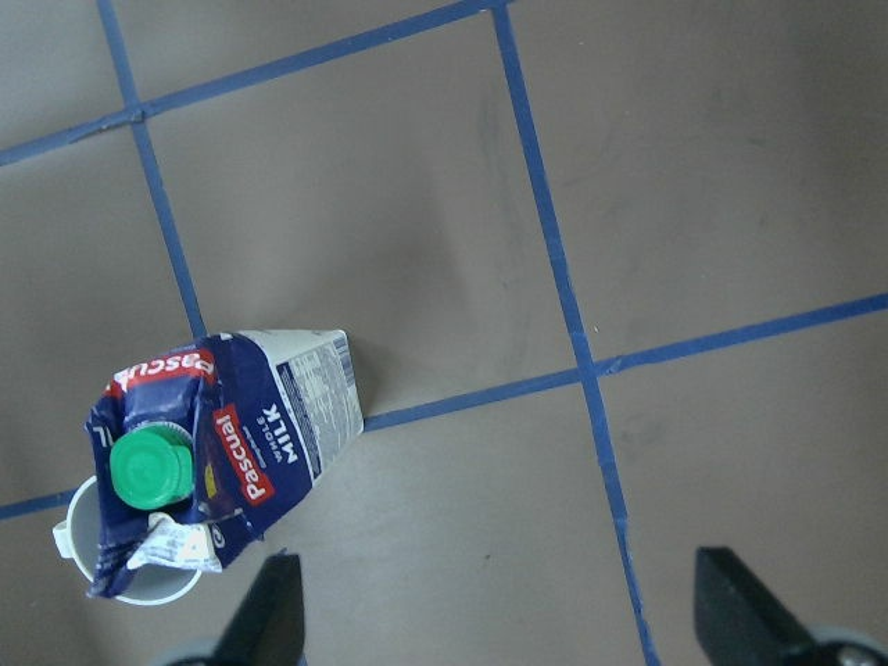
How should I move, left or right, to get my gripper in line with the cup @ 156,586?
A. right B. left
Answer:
B
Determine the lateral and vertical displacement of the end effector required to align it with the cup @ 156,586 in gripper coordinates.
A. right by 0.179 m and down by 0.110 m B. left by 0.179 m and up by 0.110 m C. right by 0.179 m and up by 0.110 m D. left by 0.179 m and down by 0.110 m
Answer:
D
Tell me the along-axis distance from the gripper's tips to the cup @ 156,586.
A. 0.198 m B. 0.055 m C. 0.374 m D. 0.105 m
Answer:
A
